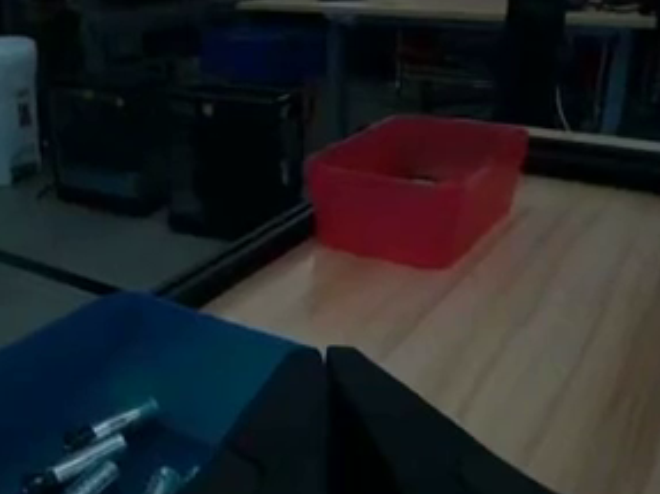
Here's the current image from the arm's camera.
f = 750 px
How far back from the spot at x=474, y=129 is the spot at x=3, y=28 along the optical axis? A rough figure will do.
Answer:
Around 3.0 m deeper.
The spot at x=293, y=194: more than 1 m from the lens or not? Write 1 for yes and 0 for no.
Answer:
1
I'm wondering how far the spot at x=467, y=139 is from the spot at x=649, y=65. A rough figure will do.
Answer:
Best guess: 2.8 m.
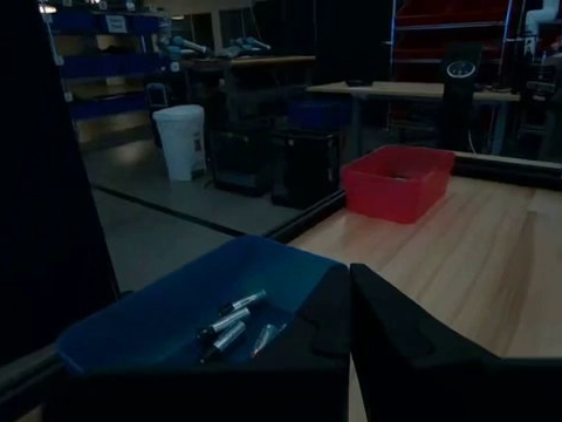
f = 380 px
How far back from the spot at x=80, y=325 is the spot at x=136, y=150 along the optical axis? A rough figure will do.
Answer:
Around 4.5 m deeper.
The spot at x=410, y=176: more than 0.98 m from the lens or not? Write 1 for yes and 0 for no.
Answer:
0
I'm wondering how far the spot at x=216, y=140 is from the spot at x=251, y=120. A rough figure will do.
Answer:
Best guess: 0.5 m.
